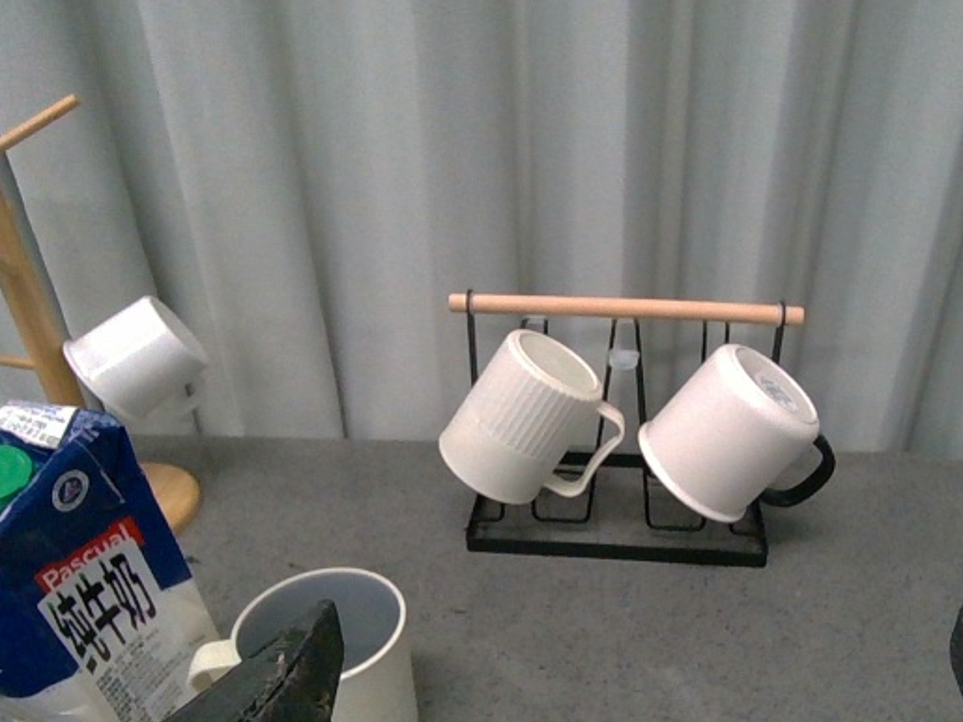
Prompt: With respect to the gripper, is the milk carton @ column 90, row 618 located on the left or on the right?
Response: left

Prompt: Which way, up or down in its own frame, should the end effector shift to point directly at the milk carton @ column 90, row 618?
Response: down

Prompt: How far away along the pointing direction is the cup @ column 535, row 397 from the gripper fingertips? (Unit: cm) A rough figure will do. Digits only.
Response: 36

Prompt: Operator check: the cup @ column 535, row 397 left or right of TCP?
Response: left

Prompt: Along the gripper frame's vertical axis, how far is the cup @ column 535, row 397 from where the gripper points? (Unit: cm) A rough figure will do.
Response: 14 down

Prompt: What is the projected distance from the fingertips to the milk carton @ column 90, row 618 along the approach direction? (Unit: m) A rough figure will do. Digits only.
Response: 0.16

